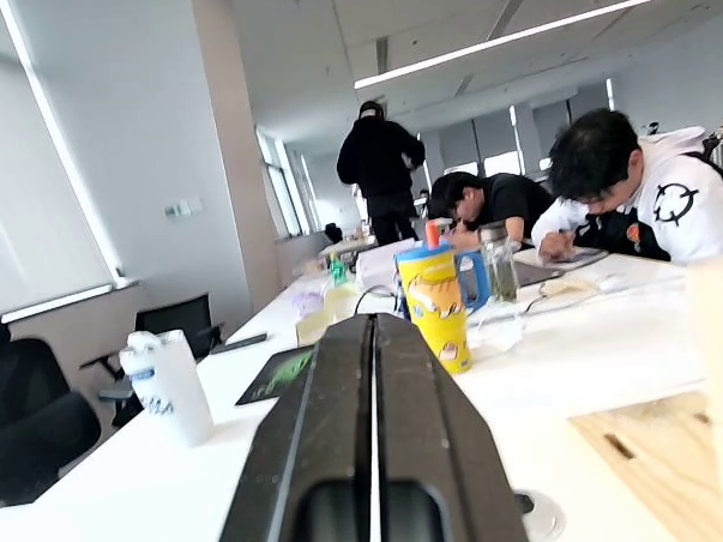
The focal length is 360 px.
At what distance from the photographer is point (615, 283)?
2.337 feet

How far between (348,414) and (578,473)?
0.35 meters

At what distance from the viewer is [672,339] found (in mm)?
483

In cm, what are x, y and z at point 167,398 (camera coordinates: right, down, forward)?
(-27.2, 18.0, 50.4)

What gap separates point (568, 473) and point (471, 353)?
0.29 m

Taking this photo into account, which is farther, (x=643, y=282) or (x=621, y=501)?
(x=643, y=282)

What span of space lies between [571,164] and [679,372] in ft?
1.95

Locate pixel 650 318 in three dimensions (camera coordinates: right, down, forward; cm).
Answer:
(45.5, 7.5, 56.1)

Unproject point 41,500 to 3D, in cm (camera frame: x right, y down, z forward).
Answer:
(-45.3, 32.4, 49.1)

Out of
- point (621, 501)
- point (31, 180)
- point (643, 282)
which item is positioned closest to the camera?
point (621, 501)

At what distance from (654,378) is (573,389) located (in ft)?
0.28

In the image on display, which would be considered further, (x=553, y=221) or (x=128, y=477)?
(x=553, y=221)

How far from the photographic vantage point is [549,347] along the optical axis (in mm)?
550

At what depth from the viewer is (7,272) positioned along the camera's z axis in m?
1.71

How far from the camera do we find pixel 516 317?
2.309ft

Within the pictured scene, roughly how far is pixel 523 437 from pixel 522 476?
59mm

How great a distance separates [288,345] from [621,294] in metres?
0.74

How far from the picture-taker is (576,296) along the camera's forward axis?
28.76 inches

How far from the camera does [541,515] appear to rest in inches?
10.73

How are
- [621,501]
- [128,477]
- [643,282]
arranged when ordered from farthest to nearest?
[643,282] → [128,477] → [621,501]

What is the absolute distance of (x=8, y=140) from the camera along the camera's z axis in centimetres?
190.7

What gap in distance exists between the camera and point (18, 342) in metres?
1.29

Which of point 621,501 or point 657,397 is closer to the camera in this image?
point 621,501
